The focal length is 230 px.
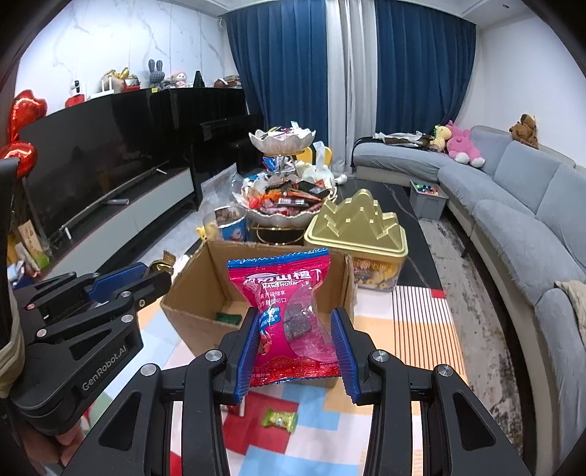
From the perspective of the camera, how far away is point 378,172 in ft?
5.664

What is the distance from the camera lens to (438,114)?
1831mm

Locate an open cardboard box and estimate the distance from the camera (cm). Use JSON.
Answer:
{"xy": [190, 289], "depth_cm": 31.0}

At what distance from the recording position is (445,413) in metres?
0.045

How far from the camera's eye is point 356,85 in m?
1.938

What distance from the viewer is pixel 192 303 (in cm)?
31.6

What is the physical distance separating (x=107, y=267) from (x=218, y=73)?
2.592 metres

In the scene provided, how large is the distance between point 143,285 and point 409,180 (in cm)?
195.7

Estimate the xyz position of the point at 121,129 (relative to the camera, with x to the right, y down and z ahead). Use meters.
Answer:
(-1.234, -0.871, 1.056)

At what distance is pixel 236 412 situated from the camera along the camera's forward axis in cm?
26.0

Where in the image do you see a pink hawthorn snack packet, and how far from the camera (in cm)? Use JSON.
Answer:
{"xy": [286, 315], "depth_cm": 10.8}

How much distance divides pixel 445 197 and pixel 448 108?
143.5 cm

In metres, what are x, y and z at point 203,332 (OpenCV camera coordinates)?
(-0.112, 0.098, 0.246)

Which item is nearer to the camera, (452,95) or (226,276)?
(226,276)

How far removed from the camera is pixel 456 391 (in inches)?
2.07

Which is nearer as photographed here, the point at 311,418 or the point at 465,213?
the point at 311,418

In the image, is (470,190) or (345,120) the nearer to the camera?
(470,190)

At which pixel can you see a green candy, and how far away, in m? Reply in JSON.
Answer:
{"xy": [279, 419], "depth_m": 0.243}

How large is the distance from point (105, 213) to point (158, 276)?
1411mm

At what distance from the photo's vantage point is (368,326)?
0.382 meters
